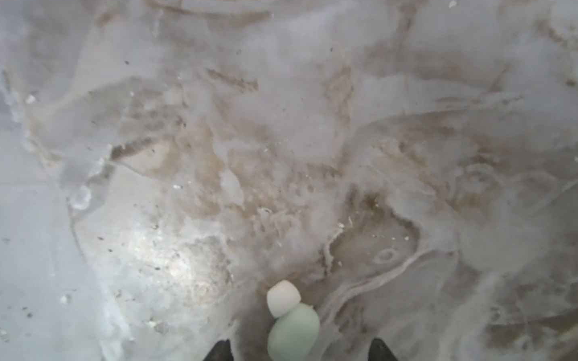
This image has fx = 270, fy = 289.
The camera sees the surface at (450, 149) at a depth of 10 centimeters.
Measured from the camera, the surface at (81, 204) is 10 centimeters away.
As far as I can tell, the surface at (132, 1) is 10 centimeters from the camera.
The estimated depth of the surface at (24, 298) from the camera is 10 centimeters.
The surface at (255, 311) appears at a camera distance of 10 centimeters.
